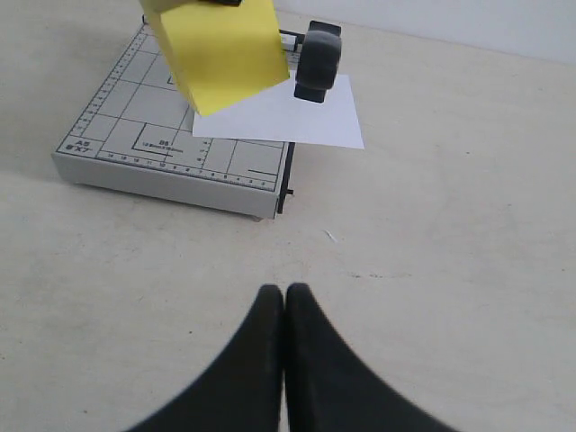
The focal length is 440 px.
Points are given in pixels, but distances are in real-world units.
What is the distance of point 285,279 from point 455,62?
0.403 metres

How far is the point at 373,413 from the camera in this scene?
6.3 centimetres

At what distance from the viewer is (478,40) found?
1.991 feet

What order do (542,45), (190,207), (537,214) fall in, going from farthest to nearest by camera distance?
(542,45) → (537,214) → (190,207)

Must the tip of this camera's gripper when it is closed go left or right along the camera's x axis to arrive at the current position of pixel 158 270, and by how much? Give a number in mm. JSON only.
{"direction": "left", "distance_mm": 94}

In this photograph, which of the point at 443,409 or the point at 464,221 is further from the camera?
the point at 464,221

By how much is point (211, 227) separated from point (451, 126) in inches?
11.47

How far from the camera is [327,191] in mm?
402

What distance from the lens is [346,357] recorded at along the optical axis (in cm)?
8.1

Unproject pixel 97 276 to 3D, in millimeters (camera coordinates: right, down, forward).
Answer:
(-136, 58, 321)

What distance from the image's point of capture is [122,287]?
1.040ft

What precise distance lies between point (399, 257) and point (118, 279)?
217 mm

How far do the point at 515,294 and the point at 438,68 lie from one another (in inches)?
12.53

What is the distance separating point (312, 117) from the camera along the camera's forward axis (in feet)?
1.341

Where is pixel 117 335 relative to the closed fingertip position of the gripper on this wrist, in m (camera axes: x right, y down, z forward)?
(-0.111, 0.060, 0.175)

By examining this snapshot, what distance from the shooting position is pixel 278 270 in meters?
0.342

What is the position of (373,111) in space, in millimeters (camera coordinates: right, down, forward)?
(96, -94, 491)

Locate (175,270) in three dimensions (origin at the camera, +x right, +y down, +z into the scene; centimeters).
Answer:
(-8.3, 5.5, 33.1)

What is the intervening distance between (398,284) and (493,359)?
3.19 inches

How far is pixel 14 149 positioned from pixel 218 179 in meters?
0.190

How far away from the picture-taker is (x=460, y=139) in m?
0.476

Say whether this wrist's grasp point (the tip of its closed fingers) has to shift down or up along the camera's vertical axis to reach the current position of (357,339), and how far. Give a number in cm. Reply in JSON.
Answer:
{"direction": "down", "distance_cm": 6.9}

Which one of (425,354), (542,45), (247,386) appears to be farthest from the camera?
(542,45)

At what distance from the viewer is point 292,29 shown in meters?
0.589

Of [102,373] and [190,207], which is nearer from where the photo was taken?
[102,373]

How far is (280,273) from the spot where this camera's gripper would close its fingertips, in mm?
222

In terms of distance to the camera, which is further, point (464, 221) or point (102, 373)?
point (464, 221)
